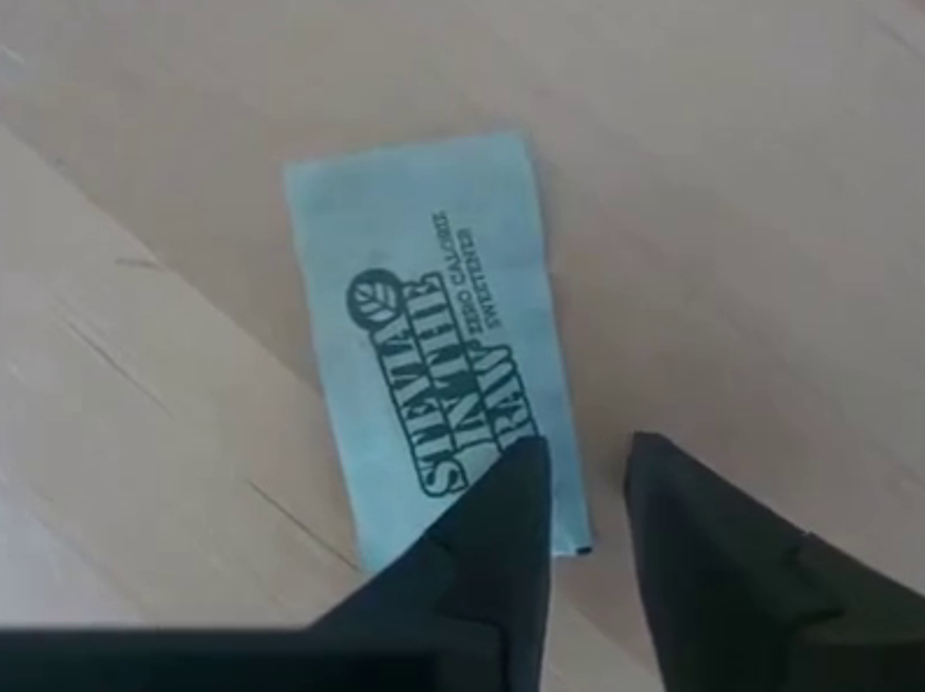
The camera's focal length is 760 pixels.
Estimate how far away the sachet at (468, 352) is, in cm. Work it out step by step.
True size: about 3.3 cm
Edges: (319, 376), (560, 338)
Size in pixels = sqrt((560 - 319)^2 + (376 - 338)^2) = 244 px
Depth = focal length * true size / size in pixels = 760 * 3.3 / 244 = 10.3 cm
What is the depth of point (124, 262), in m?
0.099
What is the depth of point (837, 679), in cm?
4.7
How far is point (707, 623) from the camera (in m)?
0.073
